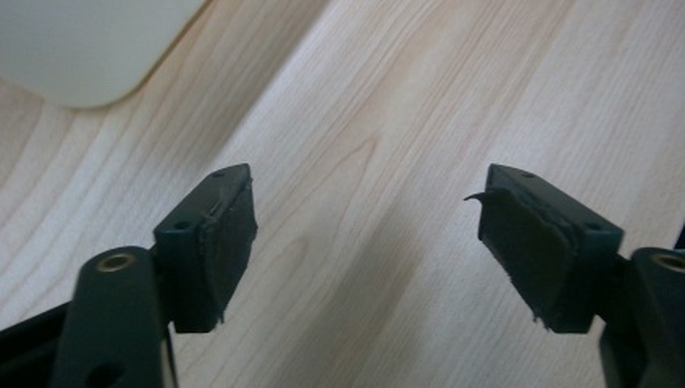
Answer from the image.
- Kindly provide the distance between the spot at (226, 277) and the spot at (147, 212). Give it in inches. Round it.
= 3
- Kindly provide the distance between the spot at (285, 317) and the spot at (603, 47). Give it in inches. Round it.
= 7
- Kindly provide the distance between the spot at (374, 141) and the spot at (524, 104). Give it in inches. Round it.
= 3
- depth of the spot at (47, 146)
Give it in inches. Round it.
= 5
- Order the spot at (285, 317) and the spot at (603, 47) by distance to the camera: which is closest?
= spot at (285, 317)
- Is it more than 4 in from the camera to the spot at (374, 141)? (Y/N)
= Y.
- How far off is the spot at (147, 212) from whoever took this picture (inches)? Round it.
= 5
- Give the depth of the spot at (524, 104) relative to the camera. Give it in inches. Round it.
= 6
